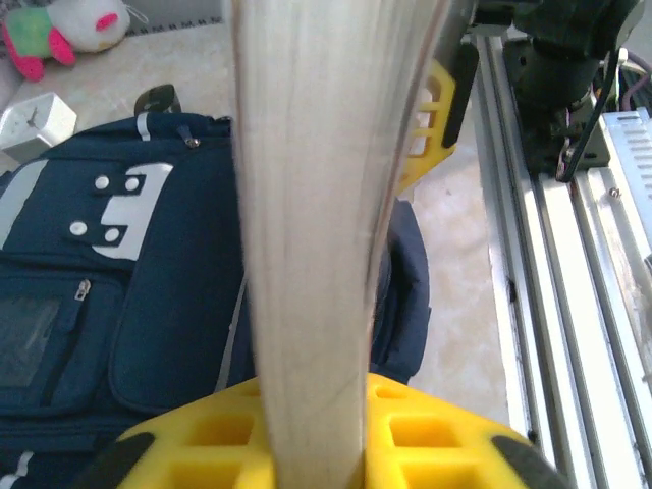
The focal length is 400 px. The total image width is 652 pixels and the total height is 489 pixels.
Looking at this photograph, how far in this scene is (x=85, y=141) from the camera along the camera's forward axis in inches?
17.98

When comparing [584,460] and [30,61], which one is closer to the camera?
[584,460]

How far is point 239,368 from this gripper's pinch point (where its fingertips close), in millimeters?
199

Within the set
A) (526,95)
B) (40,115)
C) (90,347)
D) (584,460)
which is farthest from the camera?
(40,115)

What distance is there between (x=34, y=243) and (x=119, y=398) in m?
0.192

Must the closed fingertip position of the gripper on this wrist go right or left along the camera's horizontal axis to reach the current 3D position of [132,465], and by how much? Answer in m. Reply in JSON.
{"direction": "left", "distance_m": 0.027}

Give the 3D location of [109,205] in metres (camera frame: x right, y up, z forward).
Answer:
(-0.210, 0.043, 0.399)

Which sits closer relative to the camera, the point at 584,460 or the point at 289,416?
the point at 289,416

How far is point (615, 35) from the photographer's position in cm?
30.6

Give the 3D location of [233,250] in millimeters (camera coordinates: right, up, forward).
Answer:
(-72, -2, 339)

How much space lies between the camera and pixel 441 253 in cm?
36.0

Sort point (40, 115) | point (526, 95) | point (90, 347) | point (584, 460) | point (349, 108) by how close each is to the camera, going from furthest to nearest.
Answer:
point (40, 115)
point (526, 95)
point (90, 347)
point (584, 460)
point (349, 108)

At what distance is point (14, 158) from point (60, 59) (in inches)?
8.25

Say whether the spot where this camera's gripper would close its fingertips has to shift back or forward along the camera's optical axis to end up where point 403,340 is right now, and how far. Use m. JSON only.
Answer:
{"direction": "forward", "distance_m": 0.176}

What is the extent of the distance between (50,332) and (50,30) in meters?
0.538

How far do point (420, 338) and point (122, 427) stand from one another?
22.5 cm

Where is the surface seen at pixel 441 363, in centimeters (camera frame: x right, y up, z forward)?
(9.6, -9.0, 31.3)

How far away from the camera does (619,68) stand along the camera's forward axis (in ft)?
1.392

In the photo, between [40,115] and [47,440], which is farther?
[40,115]

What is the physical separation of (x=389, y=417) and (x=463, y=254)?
309 mm

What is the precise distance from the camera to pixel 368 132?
1.82 inches

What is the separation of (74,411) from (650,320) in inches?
17.38

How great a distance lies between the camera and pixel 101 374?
311 millimetres

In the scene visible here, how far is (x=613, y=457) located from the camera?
0.263 meters

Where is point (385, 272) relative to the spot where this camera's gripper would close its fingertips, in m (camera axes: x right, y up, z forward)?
(0.048, 0.016, 0.199)

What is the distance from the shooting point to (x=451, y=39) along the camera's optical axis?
0.137m

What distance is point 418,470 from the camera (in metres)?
0.058
